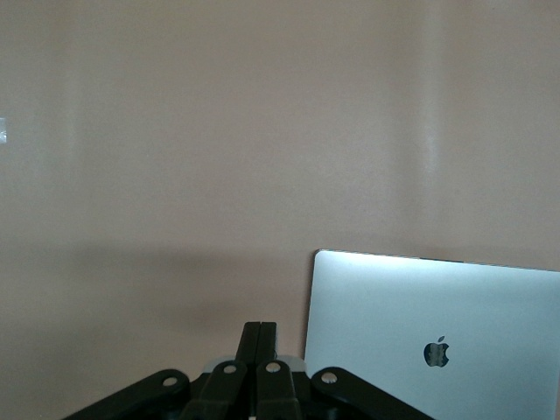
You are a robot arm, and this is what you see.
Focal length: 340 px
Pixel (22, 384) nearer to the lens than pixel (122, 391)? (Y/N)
N
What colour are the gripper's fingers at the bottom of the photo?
Black
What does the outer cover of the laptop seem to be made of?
Smooth metal, probably aluminium
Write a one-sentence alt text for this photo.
A robot gripper points toward a laptop with an apple logo, set against a plain, slightly shiny surface.
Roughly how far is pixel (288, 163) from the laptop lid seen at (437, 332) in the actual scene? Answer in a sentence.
That's roughly 26.6 cm.
